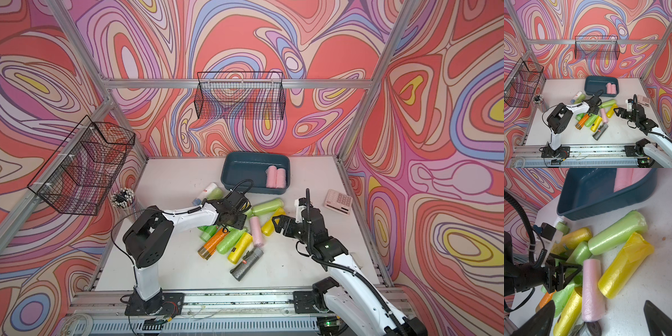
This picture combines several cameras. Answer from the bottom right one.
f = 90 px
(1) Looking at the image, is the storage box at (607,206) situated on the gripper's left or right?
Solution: right
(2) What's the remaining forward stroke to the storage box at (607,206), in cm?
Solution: 24.0 centimeters
